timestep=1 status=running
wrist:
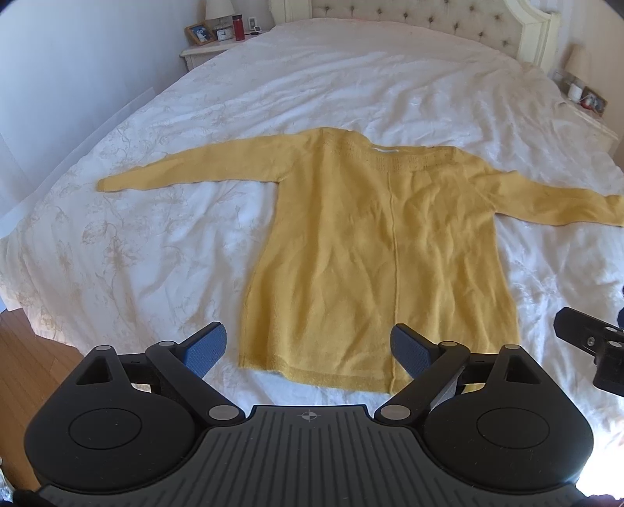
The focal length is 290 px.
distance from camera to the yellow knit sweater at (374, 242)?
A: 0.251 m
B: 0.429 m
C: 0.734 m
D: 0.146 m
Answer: B
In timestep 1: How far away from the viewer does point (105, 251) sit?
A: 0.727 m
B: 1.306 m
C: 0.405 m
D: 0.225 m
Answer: C
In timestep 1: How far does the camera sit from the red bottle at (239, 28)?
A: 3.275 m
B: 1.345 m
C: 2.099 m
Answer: B
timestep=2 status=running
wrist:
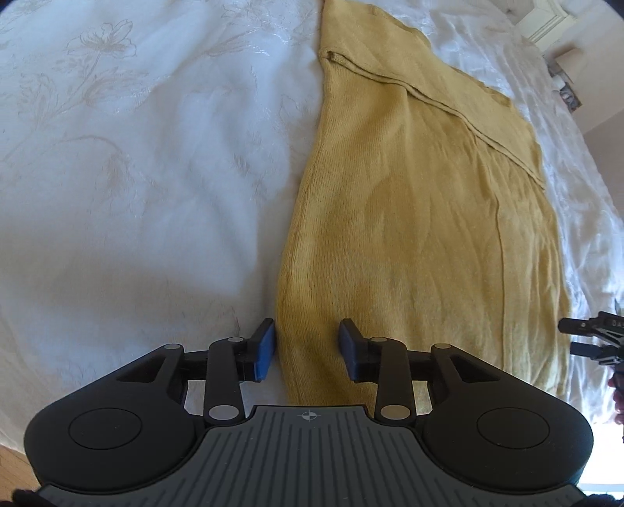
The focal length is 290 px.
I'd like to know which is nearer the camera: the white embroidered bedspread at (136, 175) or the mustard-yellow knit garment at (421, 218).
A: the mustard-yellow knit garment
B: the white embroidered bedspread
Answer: B
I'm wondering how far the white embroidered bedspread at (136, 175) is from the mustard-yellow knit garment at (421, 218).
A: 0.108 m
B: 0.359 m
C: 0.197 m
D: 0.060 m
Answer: C
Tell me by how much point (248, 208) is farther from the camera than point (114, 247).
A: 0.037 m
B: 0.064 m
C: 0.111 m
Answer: A
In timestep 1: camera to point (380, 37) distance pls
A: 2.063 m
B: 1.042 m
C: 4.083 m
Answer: B
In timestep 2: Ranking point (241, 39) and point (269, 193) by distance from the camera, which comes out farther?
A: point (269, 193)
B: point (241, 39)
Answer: B
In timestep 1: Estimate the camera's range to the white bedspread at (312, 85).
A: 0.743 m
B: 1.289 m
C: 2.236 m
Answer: A
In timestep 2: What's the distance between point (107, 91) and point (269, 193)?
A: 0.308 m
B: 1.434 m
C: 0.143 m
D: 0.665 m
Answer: C
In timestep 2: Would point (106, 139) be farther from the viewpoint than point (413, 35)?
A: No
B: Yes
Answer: A
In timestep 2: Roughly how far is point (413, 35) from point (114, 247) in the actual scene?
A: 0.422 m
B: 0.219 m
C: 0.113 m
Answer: A
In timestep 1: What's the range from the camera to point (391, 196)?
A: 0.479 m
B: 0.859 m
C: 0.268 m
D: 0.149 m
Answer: A
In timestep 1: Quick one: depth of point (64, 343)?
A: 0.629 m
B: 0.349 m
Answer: B
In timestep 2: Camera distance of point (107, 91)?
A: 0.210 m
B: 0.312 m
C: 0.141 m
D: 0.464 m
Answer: C
